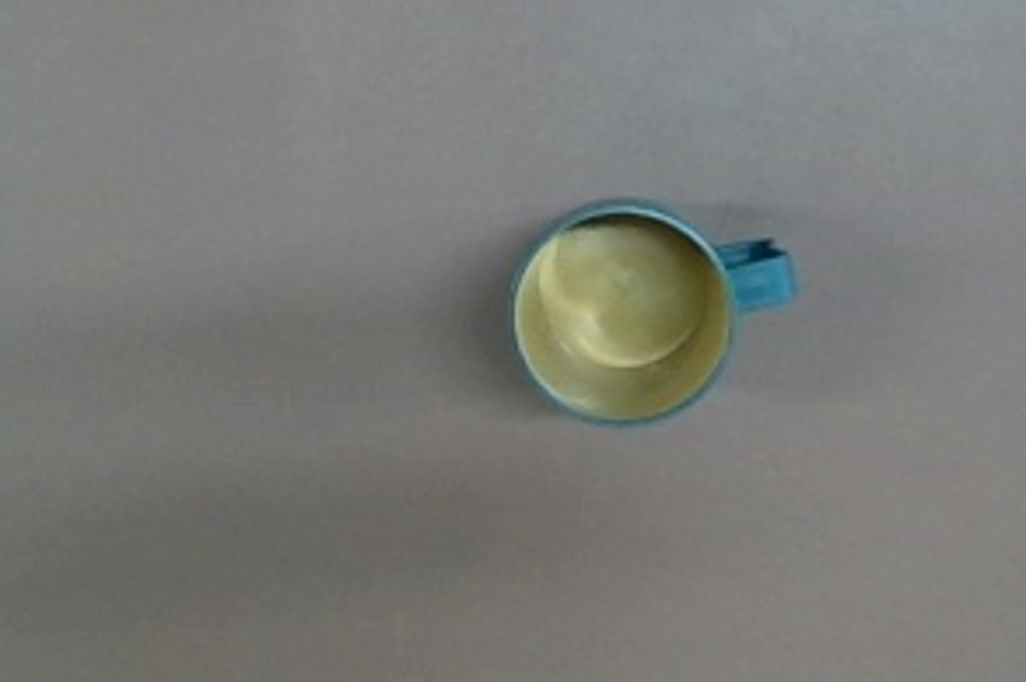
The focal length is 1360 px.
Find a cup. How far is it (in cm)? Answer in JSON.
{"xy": [632, 299], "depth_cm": 56.2}
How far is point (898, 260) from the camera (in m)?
0.586
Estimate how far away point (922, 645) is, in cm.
60.8
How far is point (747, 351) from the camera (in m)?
0.590
